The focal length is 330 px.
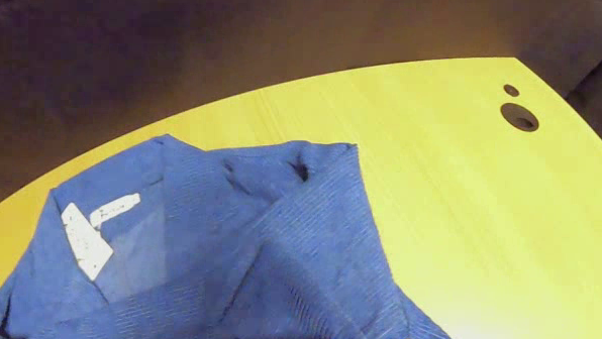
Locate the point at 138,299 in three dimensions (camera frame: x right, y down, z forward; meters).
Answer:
(-0.133, 0.104, 0.213)

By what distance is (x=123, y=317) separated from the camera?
0.663ft

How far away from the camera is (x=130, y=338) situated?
192mm

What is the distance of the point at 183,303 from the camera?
0.694ft

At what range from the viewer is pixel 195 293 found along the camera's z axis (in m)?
0.216

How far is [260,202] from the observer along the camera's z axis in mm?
255

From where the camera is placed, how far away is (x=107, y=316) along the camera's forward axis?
20.0 cm

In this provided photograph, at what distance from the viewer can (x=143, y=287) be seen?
22.0 centimetres

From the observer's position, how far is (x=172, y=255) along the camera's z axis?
0.772 ft

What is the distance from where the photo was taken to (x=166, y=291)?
21.8 centimetres

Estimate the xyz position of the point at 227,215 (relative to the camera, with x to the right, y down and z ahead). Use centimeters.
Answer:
(-5.9, 3.9, 25.3)

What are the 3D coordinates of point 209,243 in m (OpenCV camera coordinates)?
(-0.073, 0.061, 0.238)
